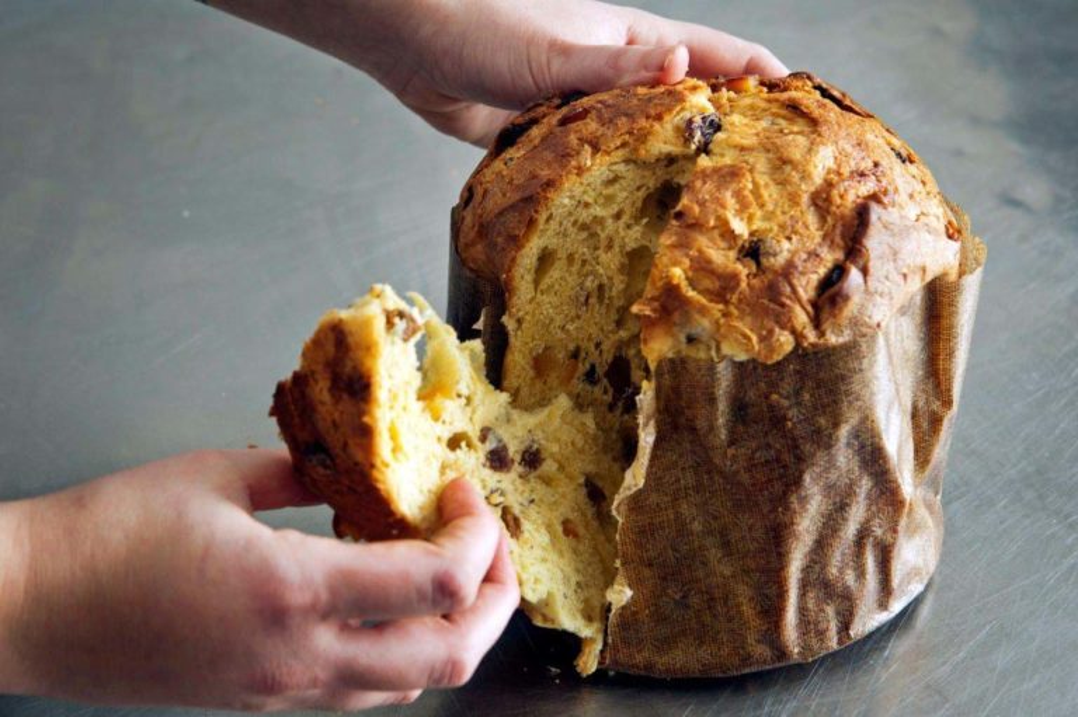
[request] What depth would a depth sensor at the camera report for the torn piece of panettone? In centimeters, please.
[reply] 63.8
